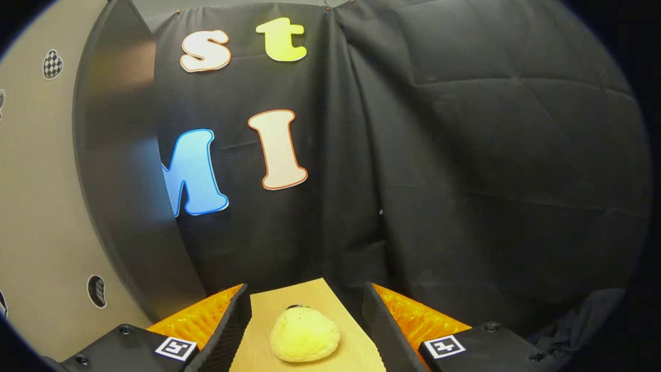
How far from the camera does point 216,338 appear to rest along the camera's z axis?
6.8cm

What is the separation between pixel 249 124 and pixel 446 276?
34.78 inches

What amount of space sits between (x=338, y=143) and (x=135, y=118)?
0.650 metres

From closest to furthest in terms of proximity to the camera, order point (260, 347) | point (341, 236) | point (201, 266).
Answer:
point (260, 347)
point (201, 266)
point (341, 236)

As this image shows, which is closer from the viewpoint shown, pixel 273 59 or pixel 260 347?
pixel 260 347

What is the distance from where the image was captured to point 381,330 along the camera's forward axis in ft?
0.324

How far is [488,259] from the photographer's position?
55.4 cm

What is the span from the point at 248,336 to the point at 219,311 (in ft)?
1.949

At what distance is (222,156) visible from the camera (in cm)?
68.5

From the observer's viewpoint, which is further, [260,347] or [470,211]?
[470,211]

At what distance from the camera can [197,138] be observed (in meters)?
0.629

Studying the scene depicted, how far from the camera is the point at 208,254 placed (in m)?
0.678

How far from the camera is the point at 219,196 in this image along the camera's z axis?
67.5 centimetres

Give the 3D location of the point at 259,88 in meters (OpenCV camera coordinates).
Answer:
(-0.246, -0.401, 0.735)

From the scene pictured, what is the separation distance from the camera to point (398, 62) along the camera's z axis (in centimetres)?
65.0

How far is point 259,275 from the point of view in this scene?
2.500ft

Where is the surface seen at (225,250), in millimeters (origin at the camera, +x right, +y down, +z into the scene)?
(-354, 251, 705)

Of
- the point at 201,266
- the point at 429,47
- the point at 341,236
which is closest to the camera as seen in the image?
the point at 429,47

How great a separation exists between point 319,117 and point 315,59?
0.291 m

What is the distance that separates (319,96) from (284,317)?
0.831 metres

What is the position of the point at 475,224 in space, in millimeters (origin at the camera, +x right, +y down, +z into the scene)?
(433, 122, 580)

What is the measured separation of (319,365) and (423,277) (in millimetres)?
488

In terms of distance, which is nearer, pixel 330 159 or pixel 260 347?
pixel 260 347
